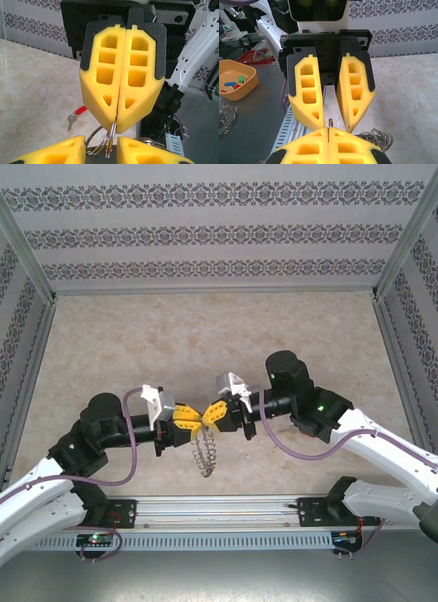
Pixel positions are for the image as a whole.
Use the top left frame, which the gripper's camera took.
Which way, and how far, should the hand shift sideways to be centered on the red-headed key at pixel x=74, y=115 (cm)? Left by 7.5 centimeters
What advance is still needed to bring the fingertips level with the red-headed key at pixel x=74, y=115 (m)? 0.310 meters
